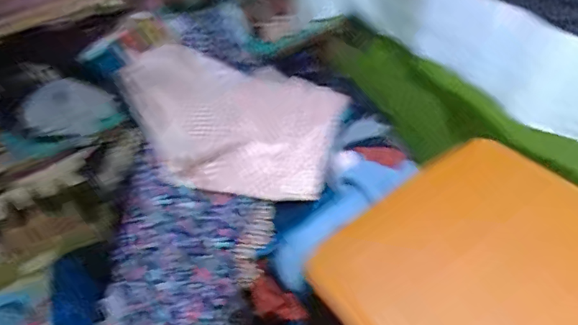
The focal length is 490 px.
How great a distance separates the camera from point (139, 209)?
117.5 cm

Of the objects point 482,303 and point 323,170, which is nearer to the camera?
point 482,303

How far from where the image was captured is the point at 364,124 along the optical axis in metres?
1.101

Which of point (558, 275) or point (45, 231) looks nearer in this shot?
point (558, 275)

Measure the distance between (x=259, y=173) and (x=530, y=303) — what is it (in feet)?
1.838

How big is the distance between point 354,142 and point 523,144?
0.422m

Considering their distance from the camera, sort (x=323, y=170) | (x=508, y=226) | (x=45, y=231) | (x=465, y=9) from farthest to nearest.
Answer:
1. (x=465, y=9)
2. (x=45, y=231)
3. (x=323, y=170)
4. (x=508, y=226)

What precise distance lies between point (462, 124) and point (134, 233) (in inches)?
38.79

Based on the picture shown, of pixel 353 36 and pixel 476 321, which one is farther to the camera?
pixel 353 36

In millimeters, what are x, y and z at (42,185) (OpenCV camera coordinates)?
(-731, 69, 1465)

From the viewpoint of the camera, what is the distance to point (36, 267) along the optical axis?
59.60 inches

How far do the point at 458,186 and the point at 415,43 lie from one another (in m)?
1.190

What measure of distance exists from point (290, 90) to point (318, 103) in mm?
76

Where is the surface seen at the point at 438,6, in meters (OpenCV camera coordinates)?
(0.520, -0.546, 1.723)

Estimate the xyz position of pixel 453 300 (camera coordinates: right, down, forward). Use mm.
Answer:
(260, 217, 777)

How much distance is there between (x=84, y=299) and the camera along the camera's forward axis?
139.3cm

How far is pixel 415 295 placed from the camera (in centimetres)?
78.1

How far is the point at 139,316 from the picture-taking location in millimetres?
1256

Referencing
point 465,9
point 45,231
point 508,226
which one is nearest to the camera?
point 508,226

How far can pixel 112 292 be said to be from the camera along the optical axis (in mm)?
1299

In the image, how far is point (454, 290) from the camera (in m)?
0.775

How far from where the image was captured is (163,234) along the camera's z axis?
1.151 metres

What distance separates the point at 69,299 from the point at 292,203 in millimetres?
804
